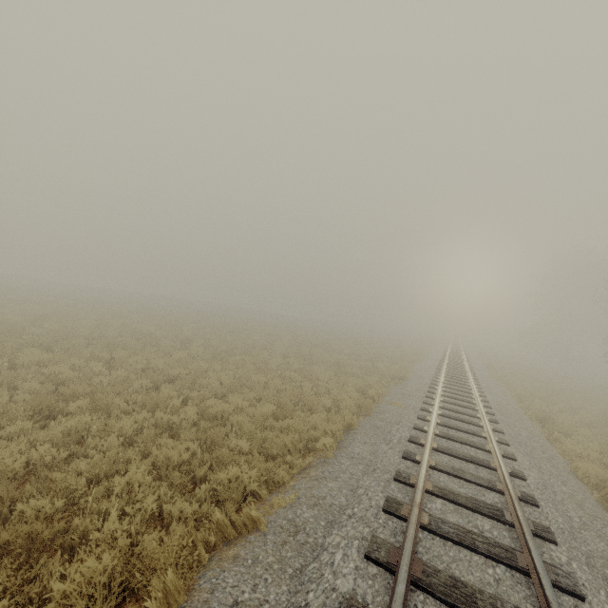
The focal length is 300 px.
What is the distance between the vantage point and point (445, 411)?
1098 centimetres

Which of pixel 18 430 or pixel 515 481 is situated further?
pixel 515 481

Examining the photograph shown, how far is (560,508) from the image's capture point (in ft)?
19.5

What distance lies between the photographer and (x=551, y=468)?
311 inches

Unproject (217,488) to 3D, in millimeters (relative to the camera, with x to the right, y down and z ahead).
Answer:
(-1503, 3196, 5258)

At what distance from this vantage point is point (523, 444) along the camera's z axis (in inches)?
370

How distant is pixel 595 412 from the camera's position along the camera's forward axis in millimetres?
15727

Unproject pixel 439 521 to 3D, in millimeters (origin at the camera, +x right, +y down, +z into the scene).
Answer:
(2108, 3381, 4734)

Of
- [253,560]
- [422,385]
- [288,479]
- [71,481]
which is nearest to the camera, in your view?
[253,560]

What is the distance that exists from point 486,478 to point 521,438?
4.84 metres

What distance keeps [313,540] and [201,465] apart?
2.80m

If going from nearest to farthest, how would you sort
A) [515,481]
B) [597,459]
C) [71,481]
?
[71,481] < [515,481] < [597,459]

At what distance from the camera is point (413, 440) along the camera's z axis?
775cm

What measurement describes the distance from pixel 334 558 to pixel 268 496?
2.02 meters

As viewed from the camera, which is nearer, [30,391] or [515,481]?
[515,481]

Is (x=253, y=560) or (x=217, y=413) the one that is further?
(x=217, y=413)

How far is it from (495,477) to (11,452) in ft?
30.3

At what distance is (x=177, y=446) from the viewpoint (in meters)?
6.36

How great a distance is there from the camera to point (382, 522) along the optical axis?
4.59 meters
